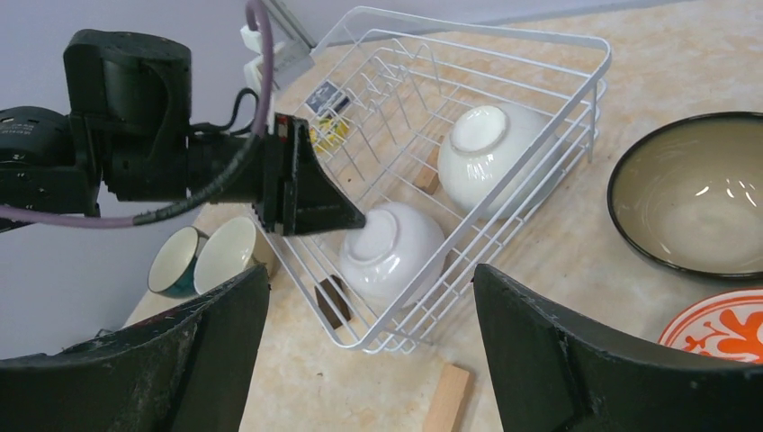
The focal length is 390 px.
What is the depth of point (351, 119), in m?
0.63
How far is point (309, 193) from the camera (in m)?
0.34
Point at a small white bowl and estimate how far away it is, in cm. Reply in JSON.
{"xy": [388, 249], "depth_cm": 35.0}
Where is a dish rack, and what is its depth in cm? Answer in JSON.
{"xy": [411, 76], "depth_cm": 59.8}
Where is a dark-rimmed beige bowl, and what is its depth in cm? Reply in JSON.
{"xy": [685, 191], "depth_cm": 29.9}
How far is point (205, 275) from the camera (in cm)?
53.2
